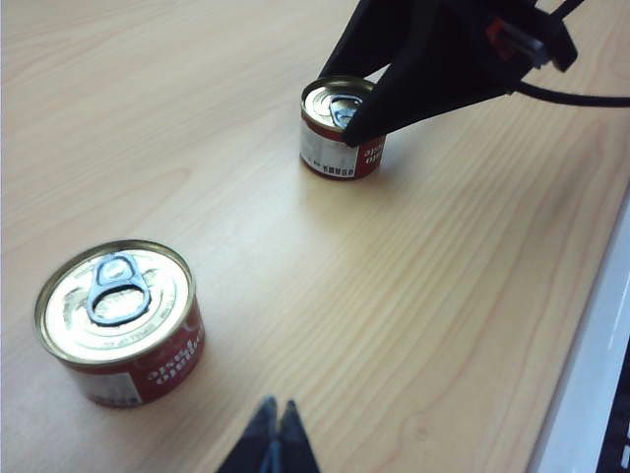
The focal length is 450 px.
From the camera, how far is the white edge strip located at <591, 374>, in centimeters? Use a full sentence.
Looking through the camera, the white edge strip located at <591, 374> is about 19.2 cm away.

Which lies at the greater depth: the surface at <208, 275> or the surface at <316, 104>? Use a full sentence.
Seen from the camera, of the surface at <208, 275> and the surface at <316, 104> the further one is the surface at <316, 104>.

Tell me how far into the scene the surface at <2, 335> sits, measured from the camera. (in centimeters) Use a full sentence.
In camera coordinates, the surface at <2, 335> has a depth of 19.2 cm.

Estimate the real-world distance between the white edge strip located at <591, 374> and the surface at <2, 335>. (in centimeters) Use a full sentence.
The estimated distance from the surface at <2, 335> to the white edge strip located at <591, 374> is 25.3 cm.

